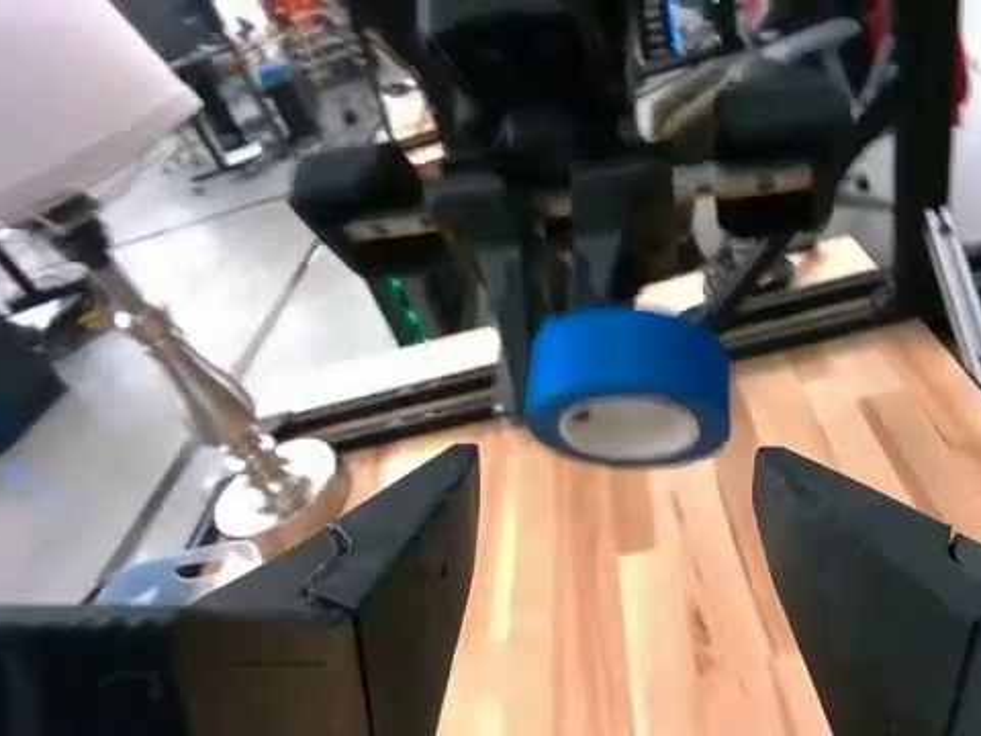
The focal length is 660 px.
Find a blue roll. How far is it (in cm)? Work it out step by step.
Location: (626, 399)
Endpoints: (528, 387), (728, 387)
Size in pixels = 728 − 528 = 200 px
Real size ≈ 5.6 cm
Depth = focal length × real size ÷ size in pixels = 660 × 5.6 ÷ 200 = 18.5 cm
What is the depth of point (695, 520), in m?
0.528
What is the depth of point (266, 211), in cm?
481.1
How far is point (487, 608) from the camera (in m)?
0.517
